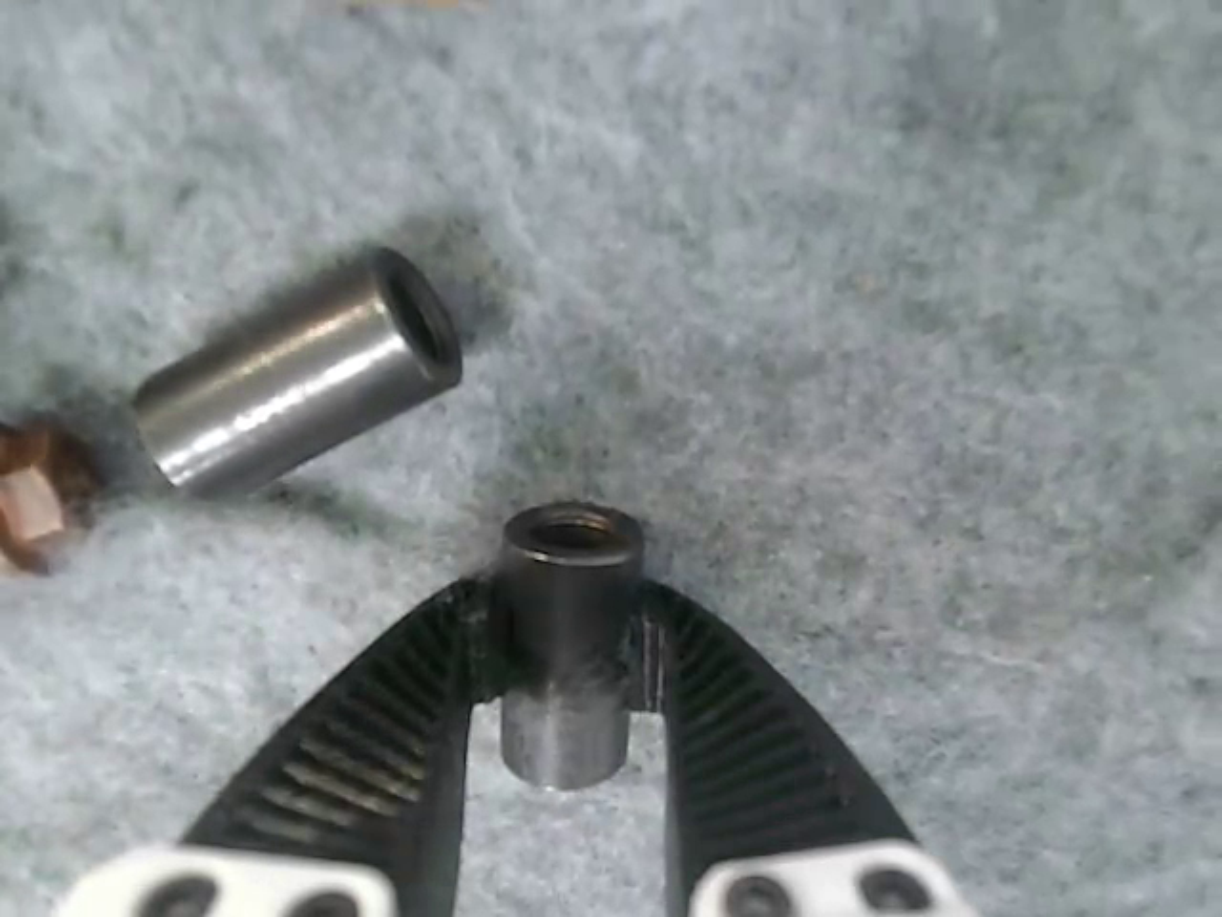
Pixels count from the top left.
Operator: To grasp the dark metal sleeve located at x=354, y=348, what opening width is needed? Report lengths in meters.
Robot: 0.016
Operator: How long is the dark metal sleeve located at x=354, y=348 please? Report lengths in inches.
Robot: 1.4
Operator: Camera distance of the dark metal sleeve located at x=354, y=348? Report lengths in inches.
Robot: 3.7
